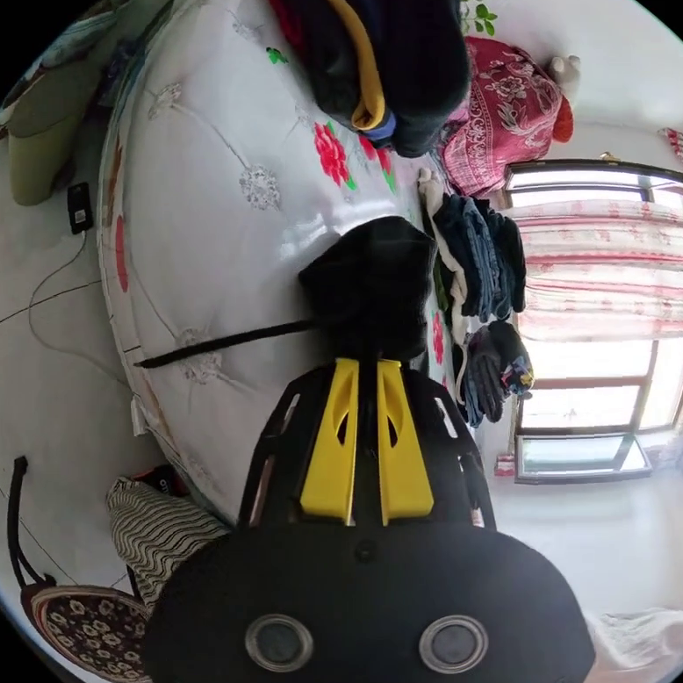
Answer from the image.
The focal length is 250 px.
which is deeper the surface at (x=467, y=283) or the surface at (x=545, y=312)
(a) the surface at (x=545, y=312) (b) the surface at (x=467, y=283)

(a) the surface at (x=545, y=312)

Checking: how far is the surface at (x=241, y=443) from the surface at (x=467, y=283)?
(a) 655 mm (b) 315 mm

(a) 655 mm

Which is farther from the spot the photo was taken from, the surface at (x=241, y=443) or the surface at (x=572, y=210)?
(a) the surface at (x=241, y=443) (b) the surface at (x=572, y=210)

(b) the surface at (x=572, y=210)

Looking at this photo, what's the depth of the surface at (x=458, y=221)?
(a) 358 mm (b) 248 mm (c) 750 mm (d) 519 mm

(d) 519 mm

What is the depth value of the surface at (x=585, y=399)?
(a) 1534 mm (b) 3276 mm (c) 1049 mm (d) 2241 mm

(a) 1534 mm

